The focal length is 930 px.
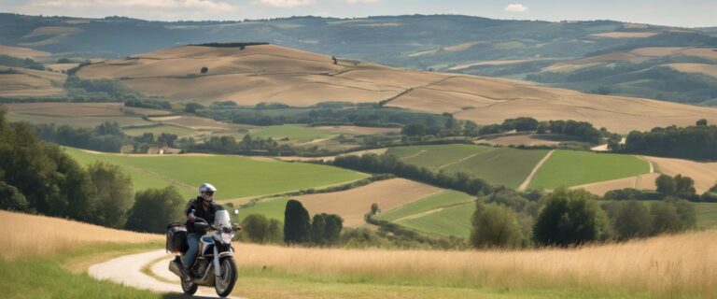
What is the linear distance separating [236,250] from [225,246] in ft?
76.0

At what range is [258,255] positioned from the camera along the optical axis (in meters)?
38.5

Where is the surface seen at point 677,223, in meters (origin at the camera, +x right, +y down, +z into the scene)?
(27.24, 6.34, 79.44)

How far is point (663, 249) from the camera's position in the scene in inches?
1109

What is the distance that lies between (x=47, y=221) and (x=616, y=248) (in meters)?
35.1

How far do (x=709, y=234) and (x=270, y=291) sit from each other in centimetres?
1673

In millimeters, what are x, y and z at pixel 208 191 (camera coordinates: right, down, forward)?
(-3778, 1047, 23438)

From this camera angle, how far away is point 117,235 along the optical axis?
2180 inches

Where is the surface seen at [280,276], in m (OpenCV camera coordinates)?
(-2.58, 4.19, 30.78)

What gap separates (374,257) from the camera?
33375 millimetres

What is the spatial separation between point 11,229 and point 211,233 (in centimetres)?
1814

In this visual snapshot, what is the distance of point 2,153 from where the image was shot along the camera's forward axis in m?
72.9

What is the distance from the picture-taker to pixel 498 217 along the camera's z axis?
211ft

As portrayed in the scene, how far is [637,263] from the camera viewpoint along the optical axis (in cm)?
2484

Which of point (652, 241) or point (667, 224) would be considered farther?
point (667, 224)

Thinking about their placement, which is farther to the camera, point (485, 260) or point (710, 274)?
point (485, 260)

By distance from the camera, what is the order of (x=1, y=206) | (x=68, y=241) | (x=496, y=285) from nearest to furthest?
1. (x=496, y=285)
2. (x=68, y=241)
3. (x=1, y=206)

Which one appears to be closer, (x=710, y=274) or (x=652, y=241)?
(x=710, y=274)

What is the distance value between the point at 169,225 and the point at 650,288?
12.1 metres

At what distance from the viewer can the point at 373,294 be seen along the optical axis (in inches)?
910

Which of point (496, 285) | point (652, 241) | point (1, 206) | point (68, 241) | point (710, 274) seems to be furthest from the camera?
point (1, 206)

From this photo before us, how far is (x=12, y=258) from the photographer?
98.6ft

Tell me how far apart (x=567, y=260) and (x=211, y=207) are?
10996 mm
